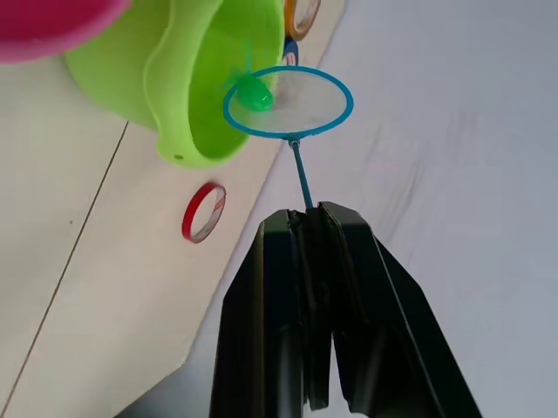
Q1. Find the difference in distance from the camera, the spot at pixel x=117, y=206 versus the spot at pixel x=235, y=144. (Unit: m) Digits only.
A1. 0.074

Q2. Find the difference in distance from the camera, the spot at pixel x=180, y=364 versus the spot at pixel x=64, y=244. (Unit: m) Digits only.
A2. 0.440

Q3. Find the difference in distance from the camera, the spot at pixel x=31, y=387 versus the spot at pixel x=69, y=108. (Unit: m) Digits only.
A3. 0.101

